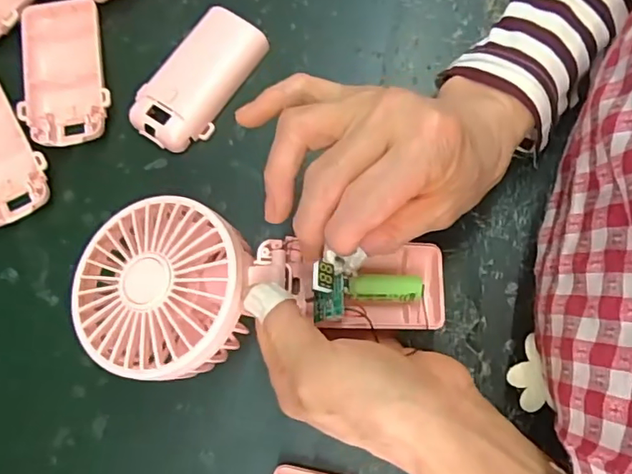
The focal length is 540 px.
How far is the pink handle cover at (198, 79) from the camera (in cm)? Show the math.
Edges: (241, 17), (154, 144)
Actual span: about 9.6 cm
Span in the image = sqrt((241 - 154)^2 + (144 - 17)^2) = 154 px
Depth = focal length * actual span / span in the image = 540 * 9.6 / 154 = 33.7 cm
